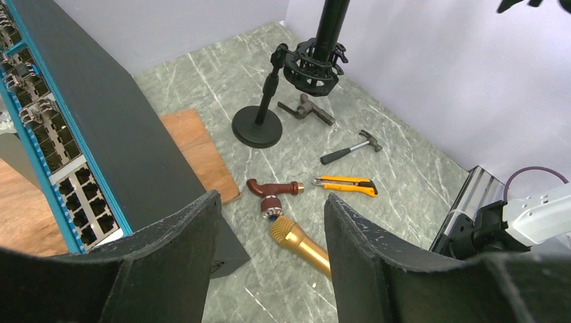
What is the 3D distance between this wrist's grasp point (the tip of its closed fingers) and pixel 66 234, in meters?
0.149

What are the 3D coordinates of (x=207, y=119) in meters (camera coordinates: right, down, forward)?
(-0.163, -0.093, 0.616)

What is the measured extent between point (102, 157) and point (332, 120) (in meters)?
0.554

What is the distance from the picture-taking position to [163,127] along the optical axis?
53.1 centimetres

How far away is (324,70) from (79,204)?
0.348 m

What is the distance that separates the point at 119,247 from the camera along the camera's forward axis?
0.076m

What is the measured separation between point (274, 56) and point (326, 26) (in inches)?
3.85

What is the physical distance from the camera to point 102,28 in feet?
1.689

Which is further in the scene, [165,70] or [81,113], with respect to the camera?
[165,70]

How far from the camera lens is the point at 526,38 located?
0.563 metres

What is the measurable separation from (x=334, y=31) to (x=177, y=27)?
403 mm

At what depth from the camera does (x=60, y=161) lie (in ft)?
0.694

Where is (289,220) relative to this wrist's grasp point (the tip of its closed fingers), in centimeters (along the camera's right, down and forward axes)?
(1.4, 7.9, 34.3)

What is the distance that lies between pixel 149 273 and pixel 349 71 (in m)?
0.880

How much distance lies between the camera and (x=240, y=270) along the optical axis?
0.468 meters

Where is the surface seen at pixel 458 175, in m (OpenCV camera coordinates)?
(0.441, 0.030, 0.731)

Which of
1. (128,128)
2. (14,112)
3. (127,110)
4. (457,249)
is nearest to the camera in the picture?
(14,112)

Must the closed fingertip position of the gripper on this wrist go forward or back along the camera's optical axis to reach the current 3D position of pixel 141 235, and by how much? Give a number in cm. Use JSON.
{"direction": "back", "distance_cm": 6.2}

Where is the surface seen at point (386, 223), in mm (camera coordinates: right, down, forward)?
(209, 124, 593)

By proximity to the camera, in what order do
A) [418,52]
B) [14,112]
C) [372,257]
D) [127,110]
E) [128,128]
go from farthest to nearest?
[418,52] → [127,110] → [128,128] → [14,112] → [372,257]

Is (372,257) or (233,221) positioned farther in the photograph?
(233,221)

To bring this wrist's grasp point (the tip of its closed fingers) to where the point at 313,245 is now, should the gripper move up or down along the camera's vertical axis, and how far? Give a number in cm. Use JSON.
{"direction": "down", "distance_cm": 12.0}

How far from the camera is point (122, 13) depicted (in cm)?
52.4

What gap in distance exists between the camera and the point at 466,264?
40mm

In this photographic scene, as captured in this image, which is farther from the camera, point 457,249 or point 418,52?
point 418,52

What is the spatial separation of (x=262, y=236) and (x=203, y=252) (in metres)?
0.405

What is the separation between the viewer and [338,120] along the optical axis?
72.1 cm
